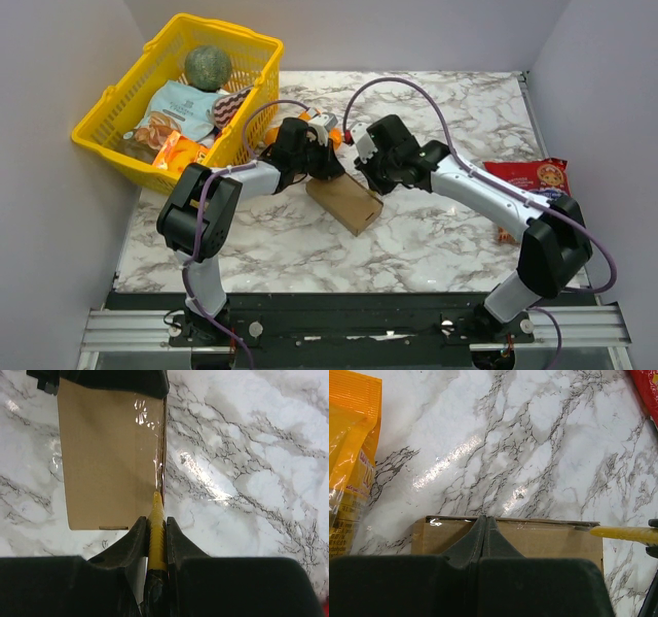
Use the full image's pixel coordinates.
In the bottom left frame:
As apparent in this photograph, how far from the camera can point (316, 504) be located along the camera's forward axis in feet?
0.936

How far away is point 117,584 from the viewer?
0.169ft

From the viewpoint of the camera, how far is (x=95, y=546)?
0.272 m

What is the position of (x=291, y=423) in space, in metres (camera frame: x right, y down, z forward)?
(0.160, -0.090, 0.253)

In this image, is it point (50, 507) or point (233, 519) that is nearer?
point (50, 507)

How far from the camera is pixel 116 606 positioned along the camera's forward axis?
60mm

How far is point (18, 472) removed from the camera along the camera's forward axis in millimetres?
239

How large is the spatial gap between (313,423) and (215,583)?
307 mm

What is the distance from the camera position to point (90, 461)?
0.191m

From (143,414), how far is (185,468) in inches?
3.62

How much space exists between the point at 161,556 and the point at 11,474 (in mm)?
237

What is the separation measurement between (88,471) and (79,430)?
0.038 metres

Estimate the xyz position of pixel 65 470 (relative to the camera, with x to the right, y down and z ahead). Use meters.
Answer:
(-0.095, -0.023, 0.190)

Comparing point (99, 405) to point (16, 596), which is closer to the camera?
point (16, 596)

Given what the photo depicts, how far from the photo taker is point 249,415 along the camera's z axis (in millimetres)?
247

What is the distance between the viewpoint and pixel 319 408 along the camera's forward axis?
0.252 meters
